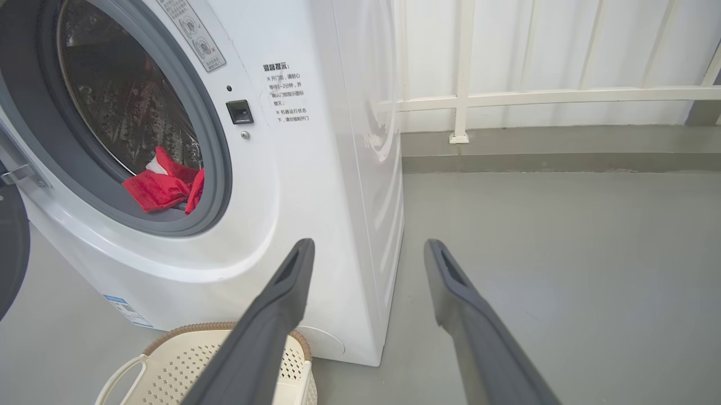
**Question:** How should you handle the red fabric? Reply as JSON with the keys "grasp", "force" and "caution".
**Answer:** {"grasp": "pinch a bunched fold of the fabric between both fingers", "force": "gentle but firm enough that it does not slip", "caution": "pull it out slowly so it does not snag on the rim or the door"}

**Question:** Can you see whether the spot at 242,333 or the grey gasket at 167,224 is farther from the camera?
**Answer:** The grey gasket at 167,224.

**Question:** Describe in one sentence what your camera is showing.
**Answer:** My gripper's two dark fingers are in front of an open white front-loading washing machine with red fabric inside its opening, a cream basket on the grey floor below, and a white railing behind.

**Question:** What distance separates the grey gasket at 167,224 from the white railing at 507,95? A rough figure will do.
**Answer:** 886 mm.

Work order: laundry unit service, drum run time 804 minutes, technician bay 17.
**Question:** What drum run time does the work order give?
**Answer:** 804 minutes

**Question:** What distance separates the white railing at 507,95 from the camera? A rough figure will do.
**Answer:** 795 mm.

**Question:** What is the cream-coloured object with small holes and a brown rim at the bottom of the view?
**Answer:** It is a basket, probably for laundry.

